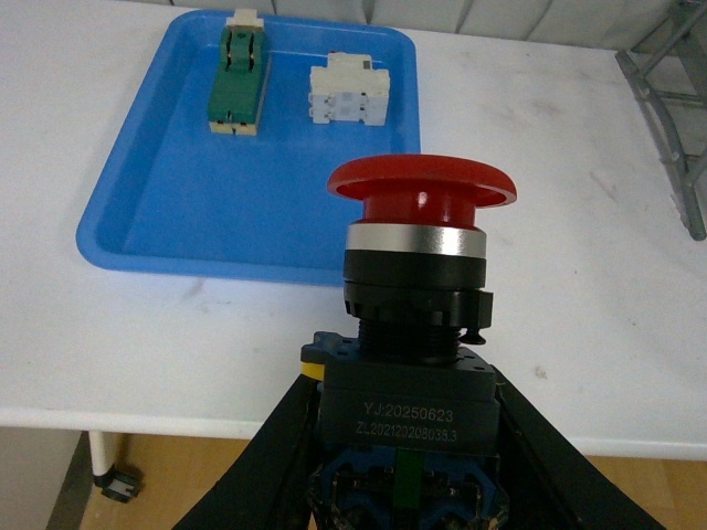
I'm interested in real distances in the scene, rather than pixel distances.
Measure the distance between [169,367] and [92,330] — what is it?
2.59 inches

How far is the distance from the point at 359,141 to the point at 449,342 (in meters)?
0.38

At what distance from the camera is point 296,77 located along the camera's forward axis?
475mm

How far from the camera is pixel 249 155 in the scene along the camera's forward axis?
1.363 ft

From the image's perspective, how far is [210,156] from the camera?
411 millimetres

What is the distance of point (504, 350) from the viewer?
0.34 metres

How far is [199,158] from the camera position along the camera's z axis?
0.41m

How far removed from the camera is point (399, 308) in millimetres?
77

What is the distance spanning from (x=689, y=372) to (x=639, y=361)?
4.0cm

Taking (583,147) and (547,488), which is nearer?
(547,488)

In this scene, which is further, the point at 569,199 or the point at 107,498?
the point at 107,498

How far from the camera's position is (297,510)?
0.232 ft

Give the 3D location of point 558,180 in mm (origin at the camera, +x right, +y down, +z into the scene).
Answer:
(203, -90, 433)

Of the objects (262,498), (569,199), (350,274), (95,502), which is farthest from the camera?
(95,502)

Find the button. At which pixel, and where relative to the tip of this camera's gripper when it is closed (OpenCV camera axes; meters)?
(420, 193), offset (0.003, -0.035, -0.022)

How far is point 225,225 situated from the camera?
373 millimetres

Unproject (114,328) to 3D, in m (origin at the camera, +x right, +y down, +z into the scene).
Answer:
(-0.175, 0.042, 0.321)

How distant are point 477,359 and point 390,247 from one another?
2.7cm
